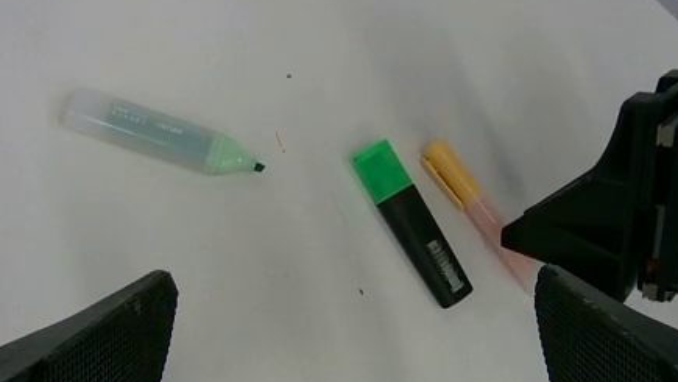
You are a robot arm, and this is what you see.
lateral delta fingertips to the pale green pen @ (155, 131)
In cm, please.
Left: 10.5 cm.
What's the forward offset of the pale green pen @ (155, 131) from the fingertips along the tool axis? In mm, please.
Approx. 153 mm.
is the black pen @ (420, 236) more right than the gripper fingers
Yep.
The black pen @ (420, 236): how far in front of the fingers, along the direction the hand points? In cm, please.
Approx. 13.3 cm.
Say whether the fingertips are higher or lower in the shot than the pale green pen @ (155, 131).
Lower.
